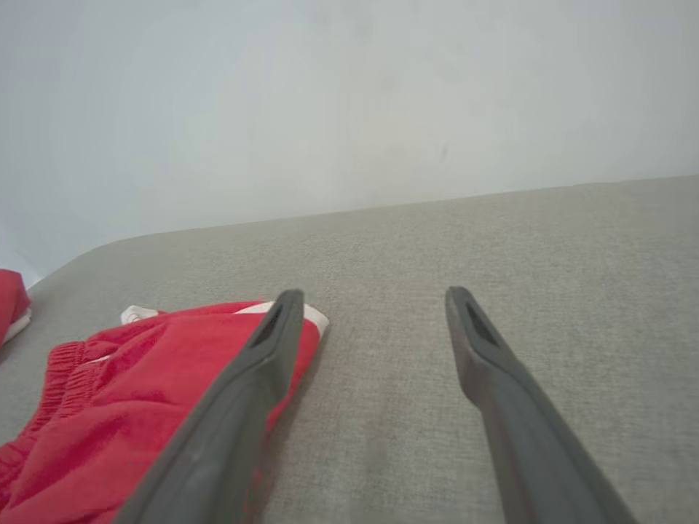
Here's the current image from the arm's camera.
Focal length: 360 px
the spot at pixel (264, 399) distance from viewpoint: 8.3 cm
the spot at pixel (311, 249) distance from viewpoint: 34.9 cm
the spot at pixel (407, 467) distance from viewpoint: 15.0 cm
